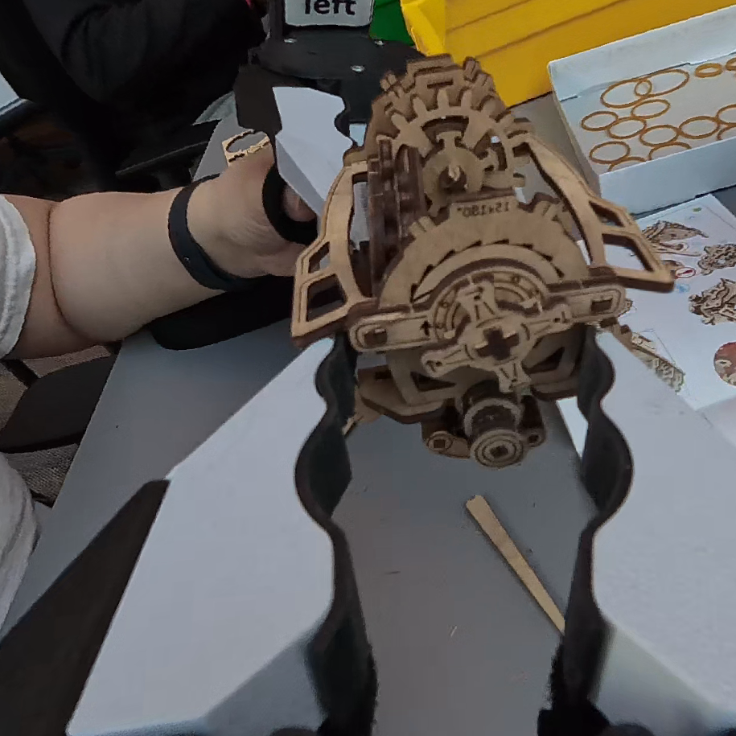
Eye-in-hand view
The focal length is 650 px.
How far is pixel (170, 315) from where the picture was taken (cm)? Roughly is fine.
Estimated at 47 centimeters.
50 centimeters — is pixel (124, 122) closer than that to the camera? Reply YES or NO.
NO
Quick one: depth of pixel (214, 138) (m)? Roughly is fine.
Around 0.73 meters.
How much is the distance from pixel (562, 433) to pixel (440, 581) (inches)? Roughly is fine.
Around 4 inches, point to point.
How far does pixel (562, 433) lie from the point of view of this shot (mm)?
Somewhere near 296 millimeters.
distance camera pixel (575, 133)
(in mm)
Roughly 479 millimeters from the viewpoint.
